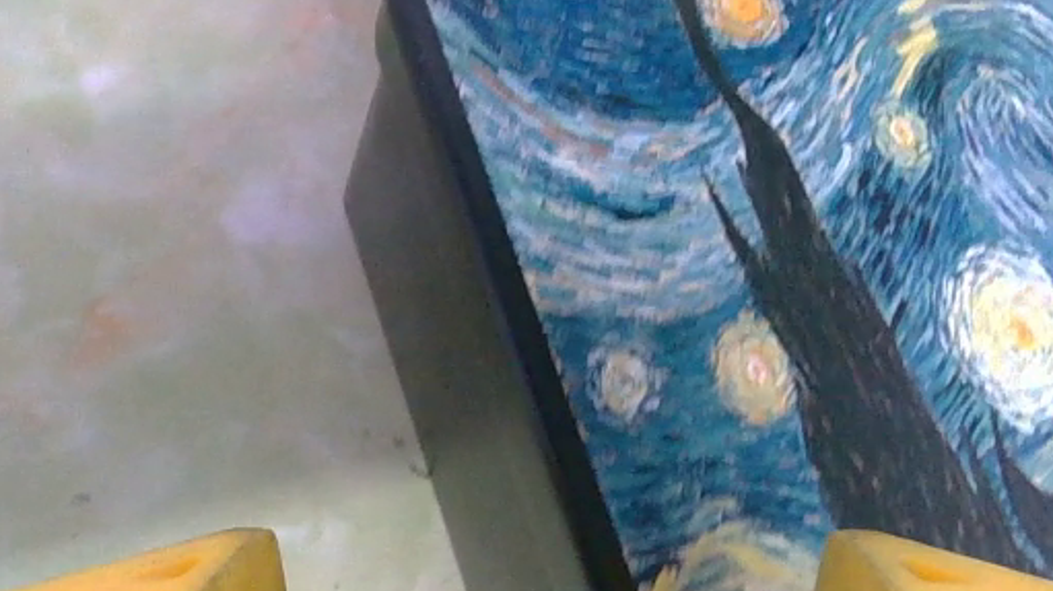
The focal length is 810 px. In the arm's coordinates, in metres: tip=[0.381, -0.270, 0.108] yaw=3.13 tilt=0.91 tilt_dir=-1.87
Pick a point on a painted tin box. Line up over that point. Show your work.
Painted tin box: at (775, 227)
Spot straight below the gripper: (407, 538)
Gap right in the picture ≈ 0.040 m
Gap up in the picture ≈ 0.046 m
Picture right, in the arm's axes = (cos(yaw), sin(yaw)) = (cos(3.13), sin(3.13)) = (-1.000, 0.012)
Picture up, in the arm's axes = (-sin(yaw), cos(yaw)) = (-0.012, -1.000)
Move = gap right · picture right + gap up · picture up = 0.040 · (-1.000, 0.012) + 0.046 · (-0.012, -1.000) = (-0.041, -0.046) m
New position = tip + move = (0.381, -0.270) + (-0.041, -0.046) = (0.340, -0.316) m
Distance to move = √((-0.041)² + (-0.046)²) = 0.062 m
Lined up before the move (within 0.02 m)? 0.062 ≥ 0.02, so no
